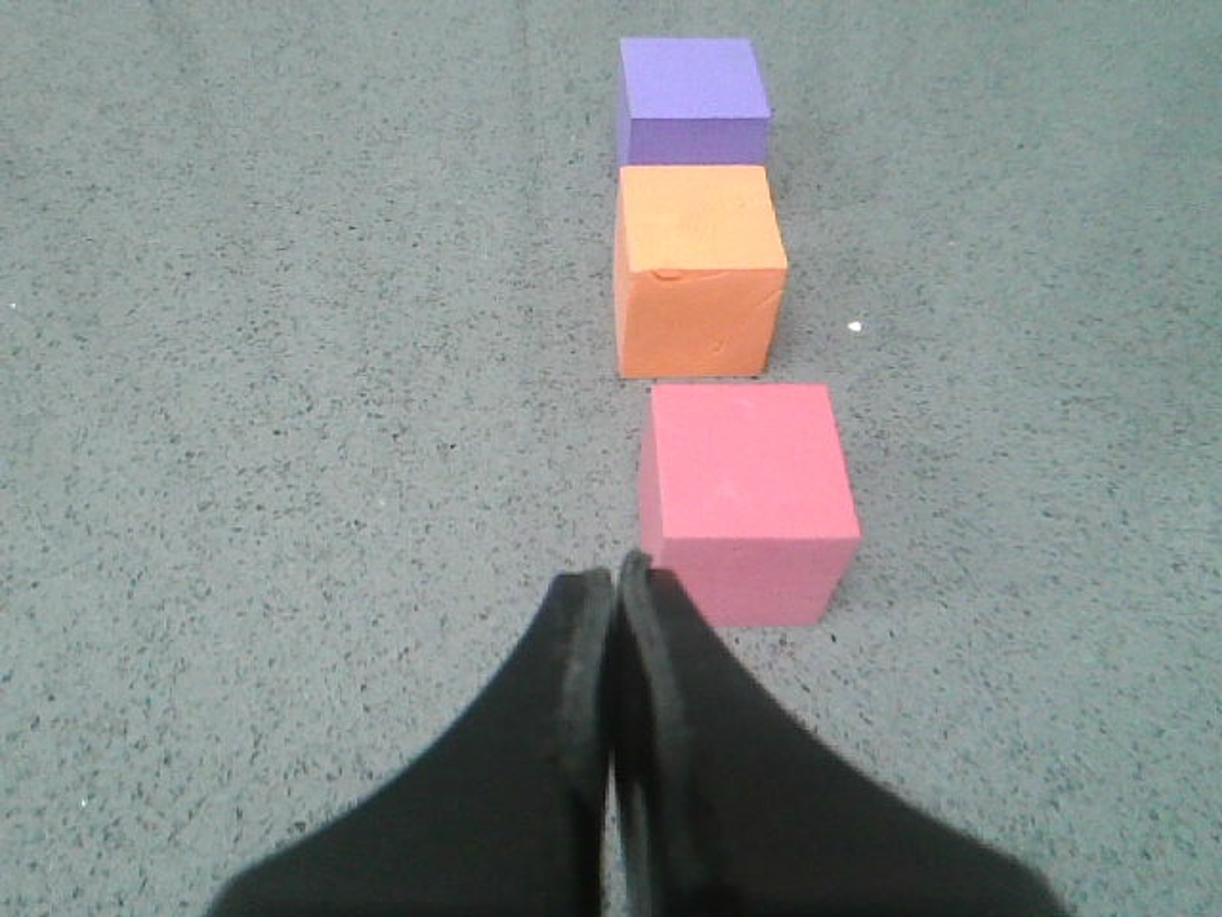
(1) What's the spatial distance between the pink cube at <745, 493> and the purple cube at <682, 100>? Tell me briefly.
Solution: It comes to 20.4 centimetres.
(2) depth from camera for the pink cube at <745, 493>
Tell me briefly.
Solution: It's 28.2 centimetres away.
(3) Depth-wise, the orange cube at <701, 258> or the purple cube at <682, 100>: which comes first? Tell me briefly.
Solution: The orange cube, I think.
